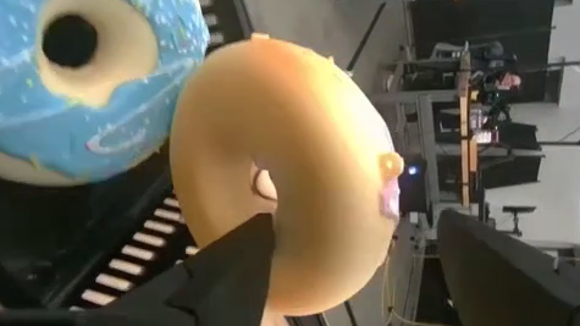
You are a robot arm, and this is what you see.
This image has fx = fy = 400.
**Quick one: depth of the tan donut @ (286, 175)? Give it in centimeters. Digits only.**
10.2

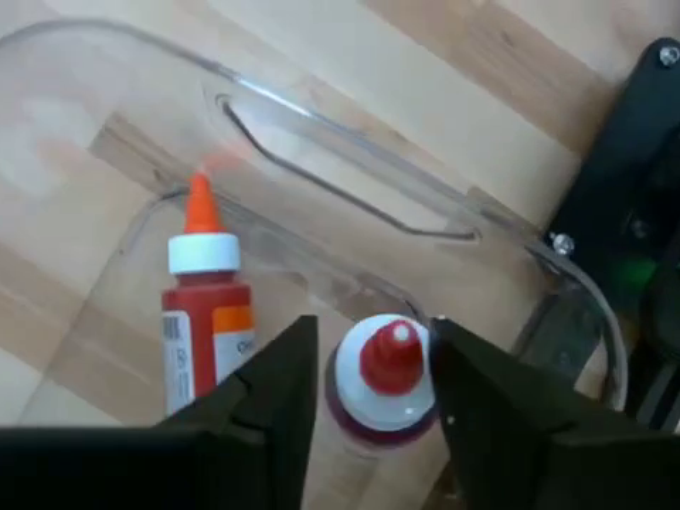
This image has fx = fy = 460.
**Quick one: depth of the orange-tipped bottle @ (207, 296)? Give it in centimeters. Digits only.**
17.0

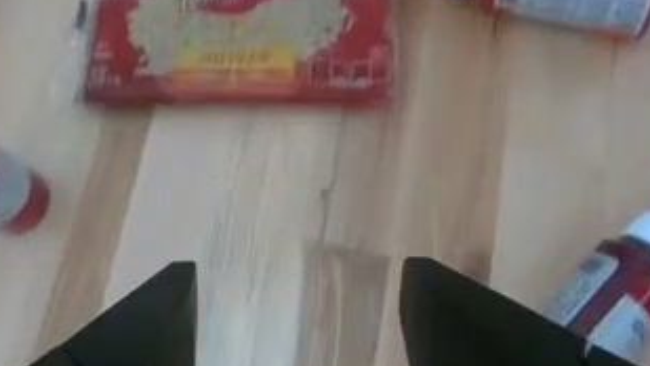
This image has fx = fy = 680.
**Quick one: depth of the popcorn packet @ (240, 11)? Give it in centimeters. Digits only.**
34.9

